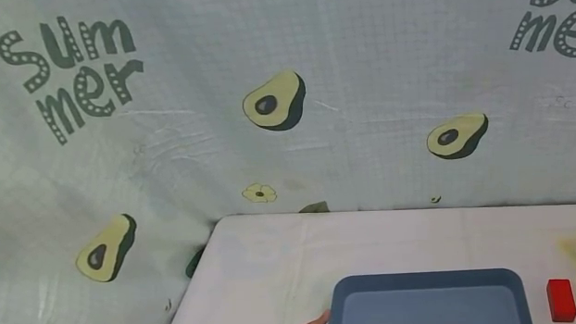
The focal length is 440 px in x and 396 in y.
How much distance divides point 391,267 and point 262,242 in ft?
0.742

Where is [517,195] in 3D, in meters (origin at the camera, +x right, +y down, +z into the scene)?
(0.387, 0.064, 0.697)

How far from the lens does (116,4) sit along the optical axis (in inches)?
21.77

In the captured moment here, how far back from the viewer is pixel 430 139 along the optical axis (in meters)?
0.652

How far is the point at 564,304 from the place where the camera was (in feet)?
1.718

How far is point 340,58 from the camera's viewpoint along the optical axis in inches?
22.70

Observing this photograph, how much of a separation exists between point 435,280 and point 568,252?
8.41 inches

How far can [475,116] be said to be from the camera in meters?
0.607

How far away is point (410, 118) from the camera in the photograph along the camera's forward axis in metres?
0.634

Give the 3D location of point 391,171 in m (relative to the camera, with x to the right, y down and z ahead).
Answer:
(0.166, 0.017, 0.711)

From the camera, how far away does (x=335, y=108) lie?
0.631 metres

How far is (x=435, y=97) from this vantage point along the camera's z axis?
0.600m

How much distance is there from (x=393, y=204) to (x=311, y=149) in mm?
194

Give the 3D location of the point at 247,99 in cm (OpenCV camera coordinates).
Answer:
(-5.1, -9.3, 63.4)

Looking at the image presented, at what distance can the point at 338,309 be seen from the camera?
642mm

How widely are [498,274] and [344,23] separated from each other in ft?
1.485

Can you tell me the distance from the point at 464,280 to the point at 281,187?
342 millimetres
